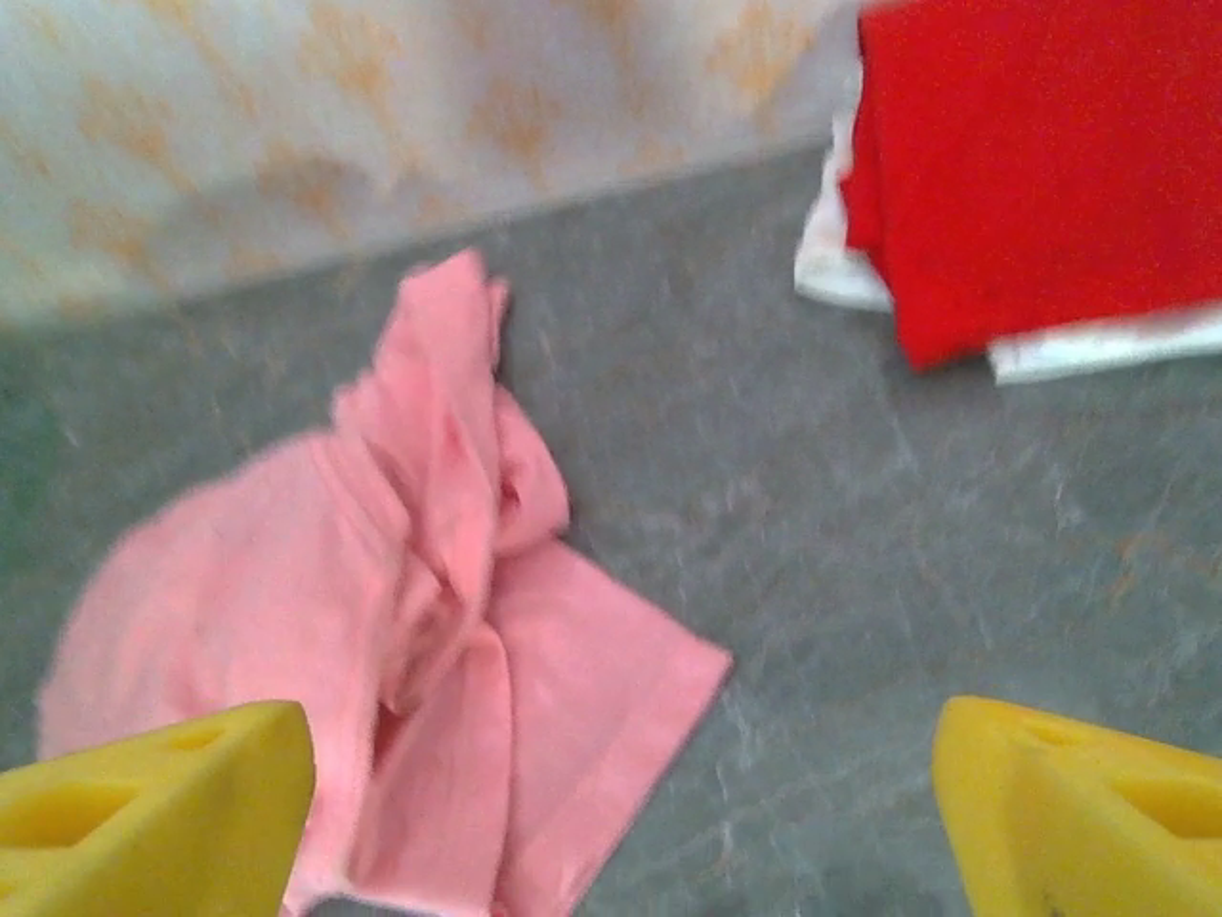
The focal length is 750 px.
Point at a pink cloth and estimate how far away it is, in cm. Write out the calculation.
Location: (375, 574)
Endpoints: (233, 476), (596, 872)
Size in pixels = √((596 - 233)² + (872 - 476)²) = 537 px
Physical size ≈ 19.6 cm
Distance from the camera = focal length · physical size / size in pixels = 750 · 19.6 / 537 = 27.4 cm
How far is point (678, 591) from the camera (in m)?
0.30
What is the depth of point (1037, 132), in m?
0.30
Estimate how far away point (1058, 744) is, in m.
0.08
